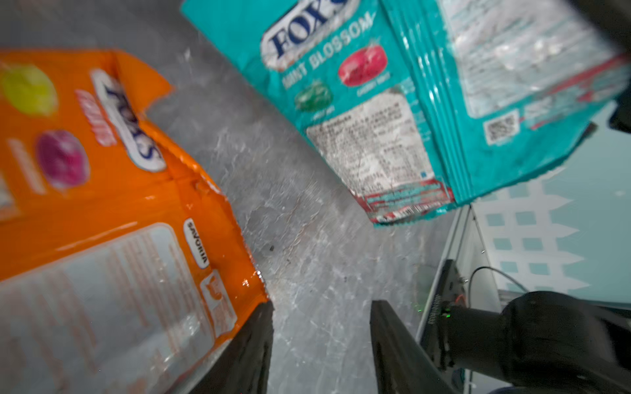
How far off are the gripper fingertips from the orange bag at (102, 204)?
9.0 cm

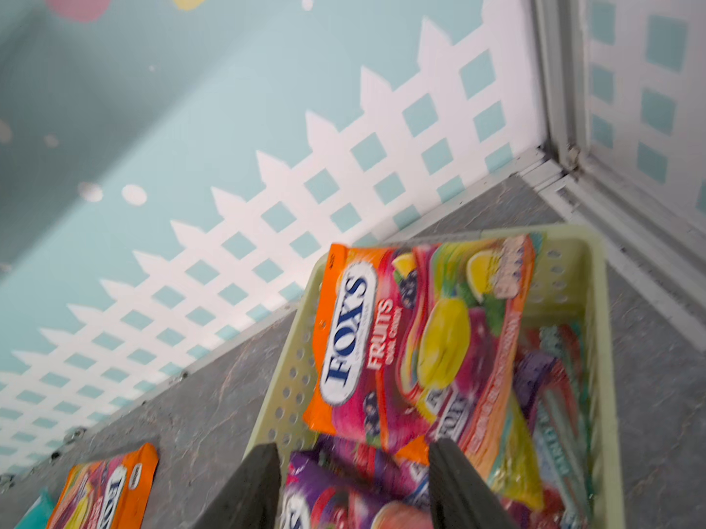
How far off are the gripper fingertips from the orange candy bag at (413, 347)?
12.0 cm

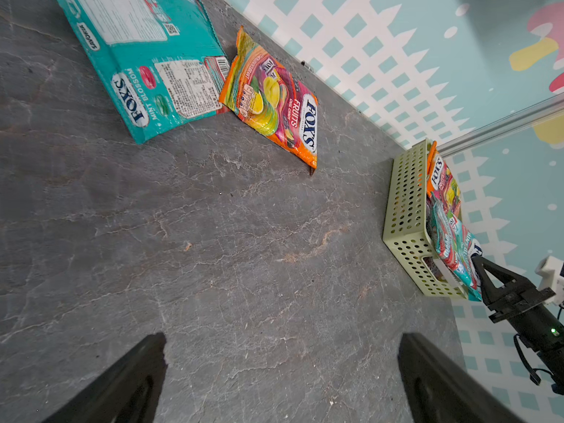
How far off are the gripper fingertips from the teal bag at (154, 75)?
23.6 cm

